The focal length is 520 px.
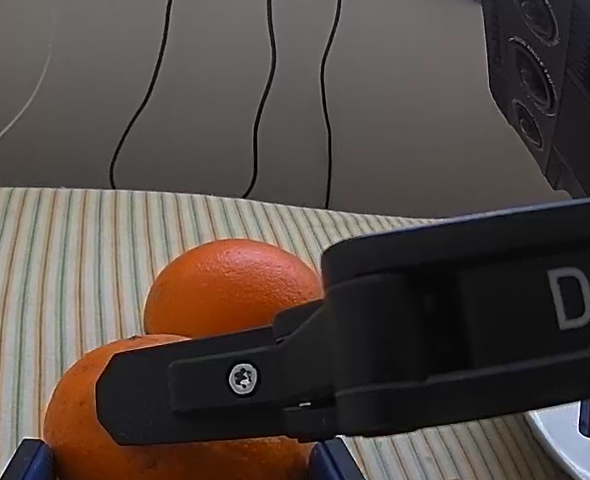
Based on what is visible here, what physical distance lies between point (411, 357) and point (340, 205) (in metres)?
0.530

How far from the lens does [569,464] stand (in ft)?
0.625

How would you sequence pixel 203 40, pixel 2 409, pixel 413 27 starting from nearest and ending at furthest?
1. pixel 2 409
2. pixel 203 40
3. pixel 413 27

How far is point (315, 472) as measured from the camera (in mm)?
107

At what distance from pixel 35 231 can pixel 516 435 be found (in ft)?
0.925

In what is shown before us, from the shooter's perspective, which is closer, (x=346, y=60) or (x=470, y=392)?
(x=470, y=392)

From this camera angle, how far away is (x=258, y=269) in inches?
7.90

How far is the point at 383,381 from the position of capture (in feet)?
0.186

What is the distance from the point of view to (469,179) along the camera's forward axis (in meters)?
0.601

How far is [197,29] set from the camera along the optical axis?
1.351 feet

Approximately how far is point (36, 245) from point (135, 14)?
23.8cm

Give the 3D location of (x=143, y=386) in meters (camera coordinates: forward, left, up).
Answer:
(0.087, 0.027, -0.026)

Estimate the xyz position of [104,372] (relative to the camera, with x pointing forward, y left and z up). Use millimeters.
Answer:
(93, 36, -25)

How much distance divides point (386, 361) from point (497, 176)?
0.610 m

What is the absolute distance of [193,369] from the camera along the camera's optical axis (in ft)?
0.256

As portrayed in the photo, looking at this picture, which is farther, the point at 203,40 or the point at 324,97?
the point at 324,97

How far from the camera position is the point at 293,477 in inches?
4.17

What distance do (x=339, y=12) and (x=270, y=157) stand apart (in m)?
0.158

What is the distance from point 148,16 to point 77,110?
10.4 cm

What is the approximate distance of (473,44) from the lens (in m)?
0.502

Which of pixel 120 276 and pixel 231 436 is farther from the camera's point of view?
pixel 120 276

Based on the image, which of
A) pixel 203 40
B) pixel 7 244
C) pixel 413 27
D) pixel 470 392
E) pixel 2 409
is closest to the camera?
pixel 470 392

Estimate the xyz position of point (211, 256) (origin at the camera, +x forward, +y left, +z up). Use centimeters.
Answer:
(20.1, 3.2, -0.7)
